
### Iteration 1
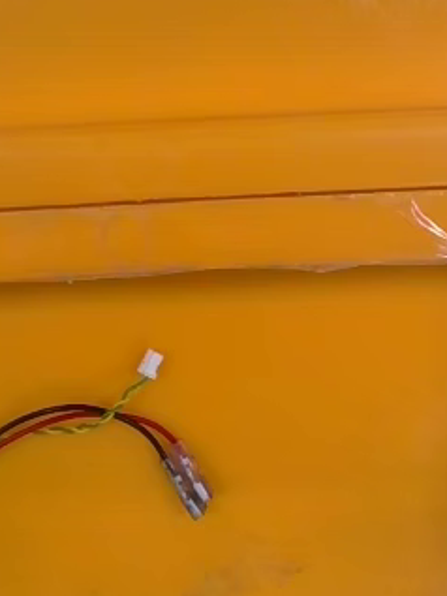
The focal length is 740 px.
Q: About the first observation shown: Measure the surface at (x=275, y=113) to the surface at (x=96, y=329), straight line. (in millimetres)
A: 84
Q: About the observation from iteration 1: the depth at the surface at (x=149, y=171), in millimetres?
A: 163

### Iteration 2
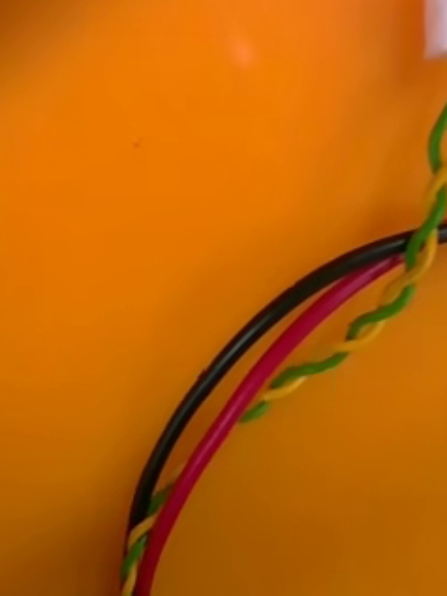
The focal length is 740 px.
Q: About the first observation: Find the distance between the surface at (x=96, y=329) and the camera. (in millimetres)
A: 233
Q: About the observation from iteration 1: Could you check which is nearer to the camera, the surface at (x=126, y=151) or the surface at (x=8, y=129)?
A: surface at (x=126, y=151)
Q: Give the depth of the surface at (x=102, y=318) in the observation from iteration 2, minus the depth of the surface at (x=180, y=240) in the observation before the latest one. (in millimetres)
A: -87
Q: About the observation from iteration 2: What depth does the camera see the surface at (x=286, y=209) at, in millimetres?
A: 77
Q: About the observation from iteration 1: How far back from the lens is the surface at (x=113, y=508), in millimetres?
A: 243
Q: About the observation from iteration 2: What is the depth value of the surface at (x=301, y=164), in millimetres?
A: 76
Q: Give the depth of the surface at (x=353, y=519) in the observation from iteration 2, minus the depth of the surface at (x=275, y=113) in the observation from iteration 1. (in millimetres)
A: -139
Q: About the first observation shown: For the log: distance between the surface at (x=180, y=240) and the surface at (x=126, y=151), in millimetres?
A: 22
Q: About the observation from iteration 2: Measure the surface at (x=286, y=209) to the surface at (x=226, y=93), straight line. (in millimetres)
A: 13
